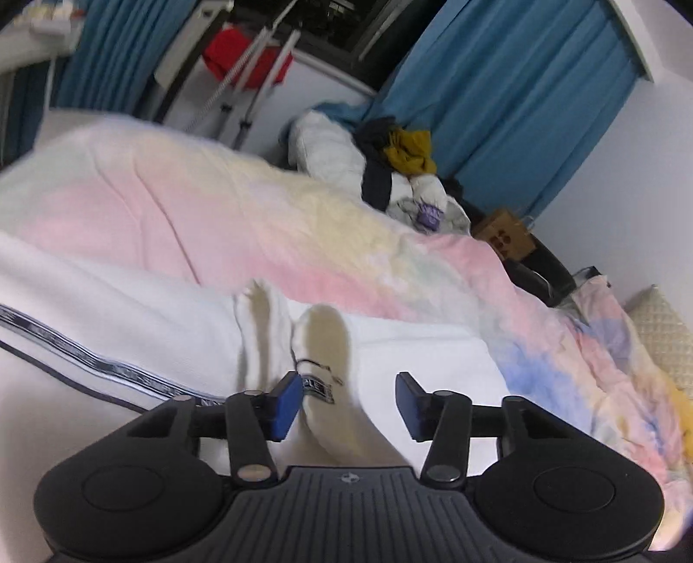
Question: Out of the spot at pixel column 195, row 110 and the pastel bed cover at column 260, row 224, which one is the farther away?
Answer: spot at pixel column 195, row 110

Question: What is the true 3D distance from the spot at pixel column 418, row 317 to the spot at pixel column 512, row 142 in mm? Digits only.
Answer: 1751

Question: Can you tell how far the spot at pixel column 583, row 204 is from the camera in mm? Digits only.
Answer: 1802

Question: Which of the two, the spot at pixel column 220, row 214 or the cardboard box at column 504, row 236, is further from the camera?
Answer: cardboard box at column 504, row 236

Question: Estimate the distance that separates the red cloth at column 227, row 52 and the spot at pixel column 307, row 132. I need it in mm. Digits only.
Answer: 529

